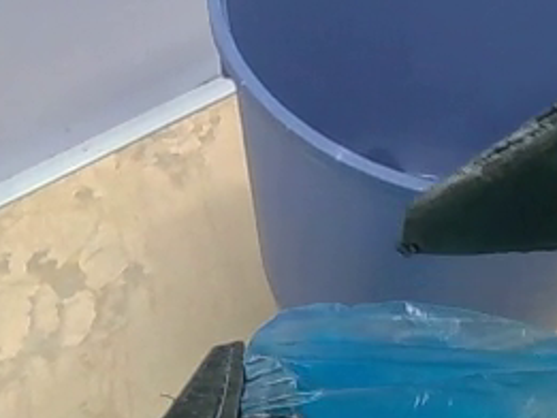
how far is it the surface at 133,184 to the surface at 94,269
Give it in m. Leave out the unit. 0.078
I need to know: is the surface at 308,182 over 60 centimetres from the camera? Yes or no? No
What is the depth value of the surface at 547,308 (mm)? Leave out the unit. 406
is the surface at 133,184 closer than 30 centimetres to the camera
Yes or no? No
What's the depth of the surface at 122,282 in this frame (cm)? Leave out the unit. 59.3
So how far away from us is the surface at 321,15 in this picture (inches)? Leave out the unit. 19.0
